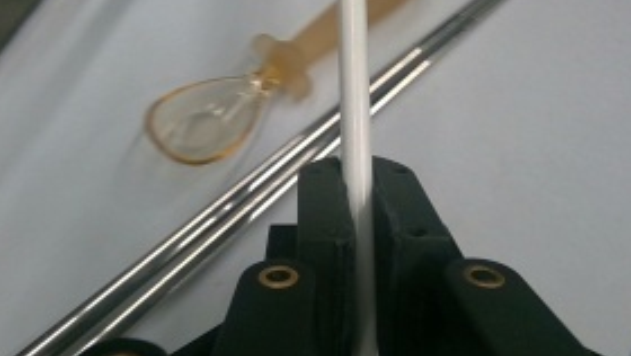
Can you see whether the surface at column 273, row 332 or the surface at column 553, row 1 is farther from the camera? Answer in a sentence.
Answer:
It would be the surface at column 553, row 1.
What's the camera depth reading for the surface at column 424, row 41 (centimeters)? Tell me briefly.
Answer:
Maybe 18.9 centimeters.
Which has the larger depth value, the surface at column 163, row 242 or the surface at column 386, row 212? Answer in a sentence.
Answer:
The surface at column 163, row 242 is further.
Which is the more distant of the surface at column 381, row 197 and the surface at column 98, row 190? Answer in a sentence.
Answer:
The surface at column 98, row 190 is farther.
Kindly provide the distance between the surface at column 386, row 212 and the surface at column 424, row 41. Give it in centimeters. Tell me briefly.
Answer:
Roughly 12.5 centimeters in a straight line.
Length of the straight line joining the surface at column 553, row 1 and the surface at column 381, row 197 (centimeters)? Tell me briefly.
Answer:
Just about 16.6 centimeters.
